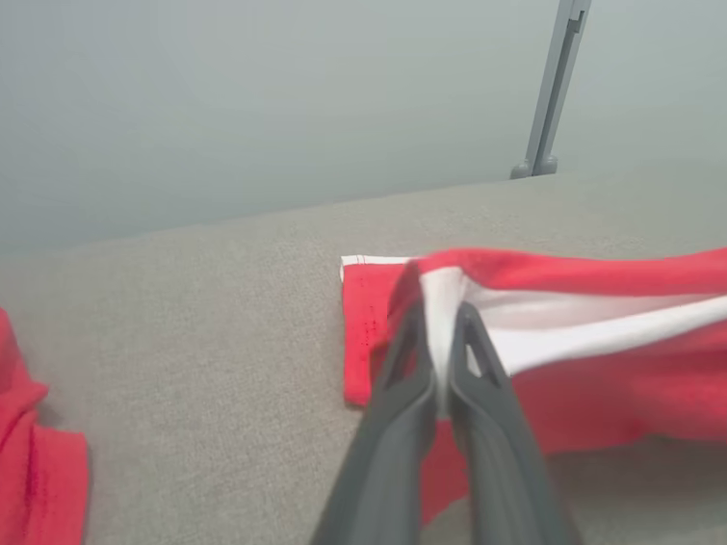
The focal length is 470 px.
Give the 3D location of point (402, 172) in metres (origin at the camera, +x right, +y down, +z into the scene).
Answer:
(0.060, -0.163, 0.775)

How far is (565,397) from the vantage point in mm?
171

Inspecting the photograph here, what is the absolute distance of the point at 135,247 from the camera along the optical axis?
1.293ft

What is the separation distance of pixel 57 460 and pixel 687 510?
303mm

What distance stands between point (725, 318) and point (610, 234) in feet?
0.939

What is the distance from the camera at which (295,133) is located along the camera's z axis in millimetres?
676

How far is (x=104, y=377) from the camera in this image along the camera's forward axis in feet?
0.947

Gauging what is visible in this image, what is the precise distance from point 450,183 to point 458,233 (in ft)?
1.411

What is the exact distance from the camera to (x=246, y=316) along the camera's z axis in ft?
1.075

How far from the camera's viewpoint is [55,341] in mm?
313

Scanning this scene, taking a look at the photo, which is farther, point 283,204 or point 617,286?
point 283,204

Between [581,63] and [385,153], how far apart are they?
38.3 cm

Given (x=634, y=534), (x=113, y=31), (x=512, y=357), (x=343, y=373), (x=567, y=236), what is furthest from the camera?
(x=113, y=31)

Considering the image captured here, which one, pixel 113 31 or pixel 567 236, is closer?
pixel 567 236

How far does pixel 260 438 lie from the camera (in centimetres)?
25.6

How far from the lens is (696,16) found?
769mm

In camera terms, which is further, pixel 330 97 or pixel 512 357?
pixel 330 97

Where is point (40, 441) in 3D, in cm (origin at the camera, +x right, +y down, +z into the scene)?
(-14.4, 7.6, 23.8)

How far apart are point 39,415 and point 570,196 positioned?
475 mm

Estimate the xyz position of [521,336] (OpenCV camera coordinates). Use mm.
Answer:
(44, 19, 132)

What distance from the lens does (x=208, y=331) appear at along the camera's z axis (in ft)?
1.042

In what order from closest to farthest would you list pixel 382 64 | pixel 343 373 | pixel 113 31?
pixel 343 373
pixel 113 31
pixel 382 64

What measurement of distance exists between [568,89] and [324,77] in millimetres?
441
